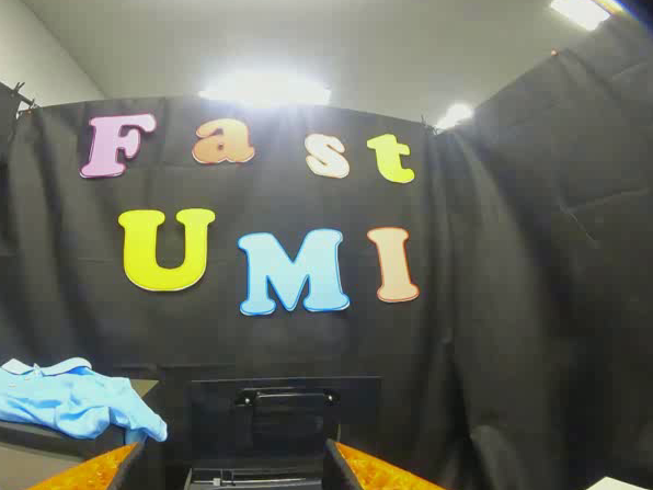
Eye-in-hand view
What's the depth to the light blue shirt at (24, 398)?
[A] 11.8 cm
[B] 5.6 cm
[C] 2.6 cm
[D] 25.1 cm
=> D
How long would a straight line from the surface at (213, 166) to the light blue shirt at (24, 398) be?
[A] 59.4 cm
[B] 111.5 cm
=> B
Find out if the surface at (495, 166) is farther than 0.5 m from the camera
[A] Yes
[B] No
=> A
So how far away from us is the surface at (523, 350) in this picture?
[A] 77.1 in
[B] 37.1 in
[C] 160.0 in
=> B
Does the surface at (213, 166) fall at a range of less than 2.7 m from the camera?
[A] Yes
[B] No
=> A
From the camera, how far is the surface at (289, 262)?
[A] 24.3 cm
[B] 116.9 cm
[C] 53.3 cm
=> B
